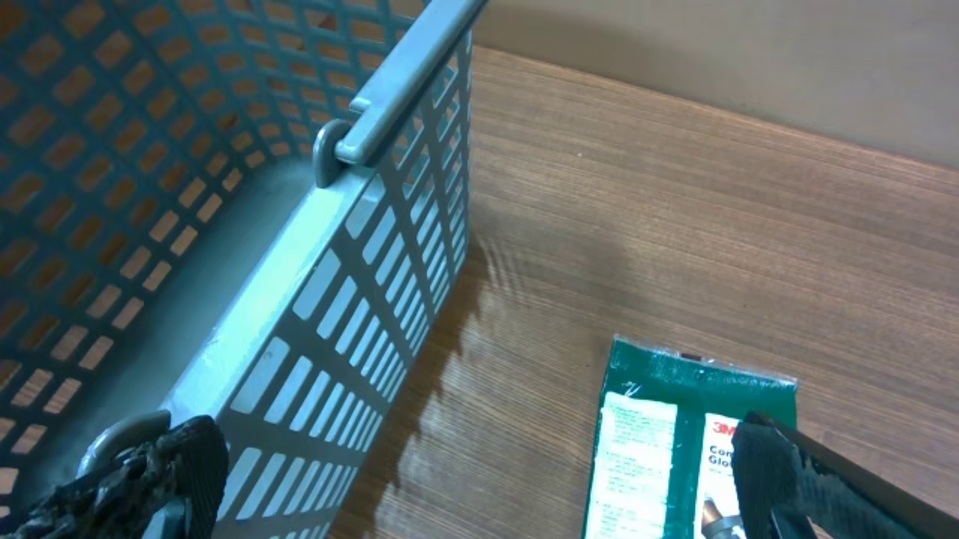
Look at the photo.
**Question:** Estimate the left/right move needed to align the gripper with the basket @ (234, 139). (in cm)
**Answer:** Left 22.0 centimetres

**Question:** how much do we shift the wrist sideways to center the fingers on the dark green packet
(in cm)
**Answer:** Right 14.9 centimetres

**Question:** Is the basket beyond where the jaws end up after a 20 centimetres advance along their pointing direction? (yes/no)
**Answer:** Yes

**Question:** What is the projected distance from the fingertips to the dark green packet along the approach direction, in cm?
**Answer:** ~21.6 centimetres

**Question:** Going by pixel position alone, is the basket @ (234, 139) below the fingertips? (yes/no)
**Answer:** No

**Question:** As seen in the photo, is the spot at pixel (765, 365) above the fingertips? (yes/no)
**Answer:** Yes

